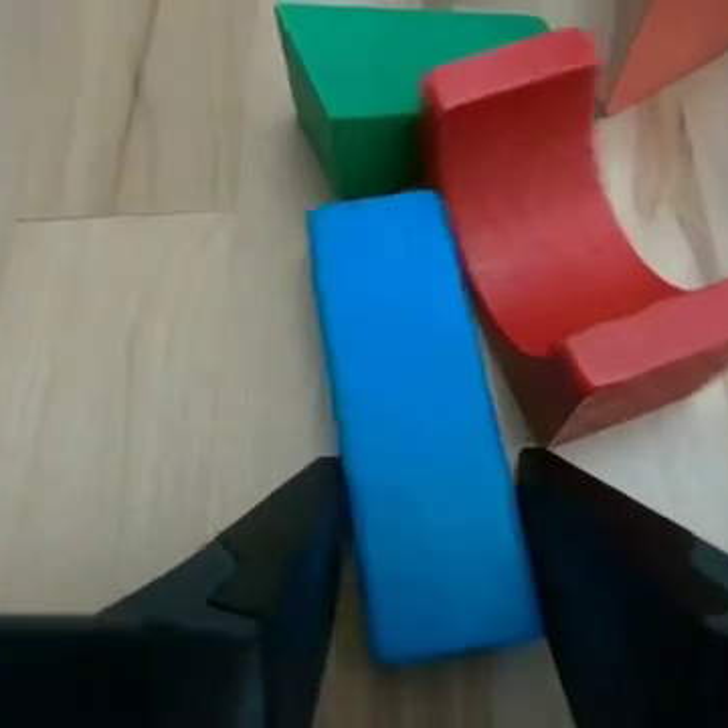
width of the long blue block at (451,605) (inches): 1
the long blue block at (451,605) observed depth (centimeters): 9
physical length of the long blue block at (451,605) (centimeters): 7
